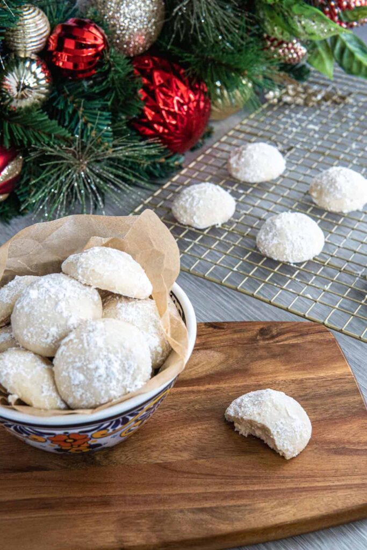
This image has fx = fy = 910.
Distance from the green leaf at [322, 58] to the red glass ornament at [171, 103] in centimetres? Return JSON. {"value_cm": 14.3}
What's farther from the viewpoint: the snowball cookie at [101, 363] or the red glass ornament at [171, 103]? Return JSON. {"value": "red glass ornament"}
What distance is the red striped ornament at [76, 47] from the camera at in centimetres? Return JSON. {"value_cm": 63.6}
